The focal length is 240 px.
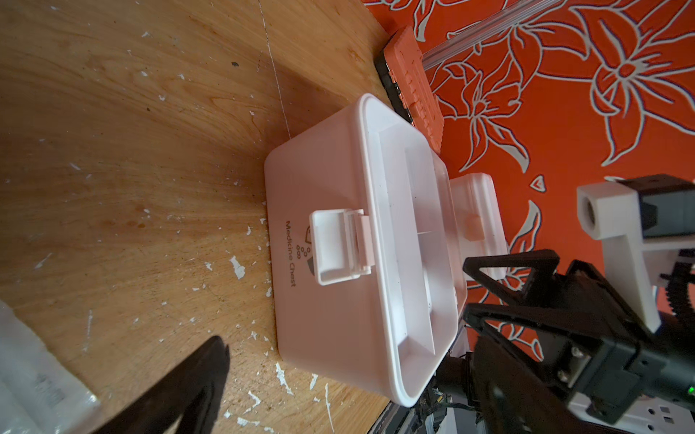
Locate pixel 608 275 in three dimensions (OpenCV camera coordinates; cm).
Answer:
(20.0, 4.8, 18.9)

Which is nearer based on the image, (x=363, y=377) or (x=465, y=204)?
(x=363, y=377)

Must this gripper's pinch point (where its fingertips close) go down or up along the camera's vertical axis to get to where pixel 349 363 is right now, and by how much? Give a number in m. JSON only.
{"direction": "down", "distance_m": 0.053}

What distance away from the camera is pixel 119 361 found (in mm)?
148

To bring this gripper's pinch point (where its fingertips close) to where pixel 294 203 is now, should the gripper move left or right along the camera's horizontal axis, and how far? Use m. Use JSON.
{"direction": "left", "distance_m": 0.051}

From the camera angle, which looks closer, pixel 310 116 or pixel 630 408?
pixel 630 408

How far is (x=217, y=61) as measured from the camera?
23.3 centimetres

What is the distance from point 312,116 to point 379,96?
24.5 centimetres

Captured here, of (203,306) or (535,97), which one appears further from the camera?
(535,97)

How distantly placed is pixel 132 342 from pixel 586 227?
12.86 inches

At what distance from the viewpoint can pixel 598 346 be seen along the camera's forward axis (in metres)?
0.155

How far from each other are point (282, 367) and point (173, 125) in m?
0.223

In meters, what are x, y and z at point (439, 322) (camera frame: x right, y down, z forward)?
(0.099, 0.118, 0.274)

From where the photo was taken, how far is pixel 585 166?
0.585 m

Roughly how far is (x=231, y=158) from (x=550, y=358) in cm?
30.5

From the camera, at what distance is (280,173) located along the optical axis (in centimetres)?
23.5

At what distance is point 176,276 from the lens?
0.179 meters

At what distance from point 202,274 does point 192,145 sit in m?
0.100

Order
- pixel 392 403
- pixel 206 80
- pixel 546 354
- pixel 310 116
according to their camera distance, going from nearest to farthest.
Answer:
pixel 546 354 → pixel 206 80 → pixel 310 116 → pixel 392 403

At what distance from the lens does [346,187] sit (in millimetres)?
180

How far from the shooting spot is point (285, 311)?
22.4 centimetres

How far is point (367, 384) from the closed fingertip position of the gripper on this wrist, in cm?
9.5

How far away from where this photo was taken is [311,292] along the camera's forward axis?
0.665 ft

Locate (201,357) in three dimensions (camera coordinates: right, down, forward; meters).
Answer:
(-0.049, 0.046, 0.080)

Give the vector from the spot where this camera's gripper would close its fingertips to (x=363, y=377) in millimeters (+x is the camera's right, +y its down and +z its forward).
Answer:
(8, 58, 73)

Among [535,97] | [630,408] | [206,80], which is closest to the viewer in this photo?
[630,408]

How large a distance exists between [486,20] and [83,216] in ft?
2.986
